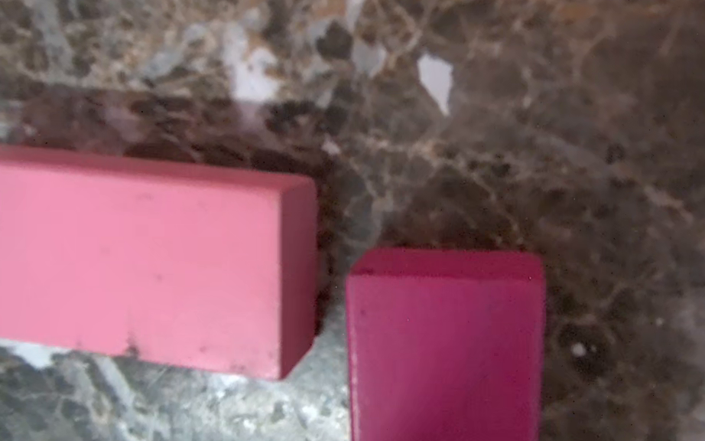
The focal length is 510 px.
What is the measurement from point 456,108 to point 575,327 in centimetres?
3.9

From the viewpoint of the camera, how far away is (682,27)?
68mm

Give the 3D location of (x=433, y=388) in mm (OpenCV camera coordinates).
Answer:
(12, 23, 74)

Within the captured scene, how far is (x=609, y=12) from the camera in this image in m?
0.071

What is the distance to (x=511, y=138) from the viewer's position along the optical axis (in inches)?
3.08

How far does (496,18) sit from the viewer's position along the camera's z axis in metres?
0.076

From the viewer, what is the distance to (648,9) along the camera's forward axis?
0.228 feet

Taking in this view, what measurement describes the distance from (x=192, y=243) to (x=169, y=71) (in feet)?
0.098

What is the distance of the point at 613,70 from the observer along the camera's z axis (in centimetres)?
7.2

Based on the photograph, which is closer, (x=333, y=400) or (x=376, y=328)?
(x=376, y=328)

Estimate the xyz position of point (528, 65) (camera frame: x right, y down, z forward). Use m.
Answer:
(0.027, -0.022, 0.076)

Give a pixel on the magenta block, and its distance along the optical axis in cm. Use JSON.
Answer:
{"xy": [443, 408], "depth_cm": 7.4}

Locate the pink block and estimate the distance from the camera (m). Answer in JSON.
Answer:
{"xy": [115, 255], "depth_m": 0.086}

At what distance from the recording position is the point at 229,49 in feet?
0.293

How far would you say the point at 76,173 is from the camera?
0.278 feet

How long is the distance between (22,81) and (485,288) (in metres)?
0.088

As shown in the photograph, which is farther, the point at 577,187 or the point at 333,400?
the point at 333,400
